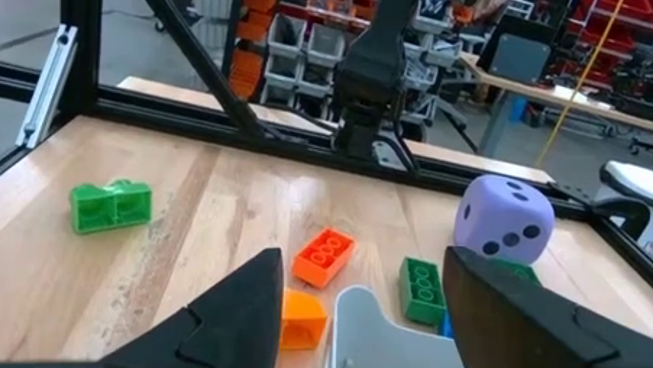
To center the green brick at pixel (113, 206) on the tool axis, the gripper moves 18.5 cm to the left and 10.2 cm down.
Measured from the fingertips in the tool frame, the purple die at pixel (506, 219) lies 18.3 cm to the right, 14.6 cm down and 34.1 cm forward.
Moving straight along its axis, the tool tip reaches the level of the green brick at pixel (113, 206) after 27.2 cm.
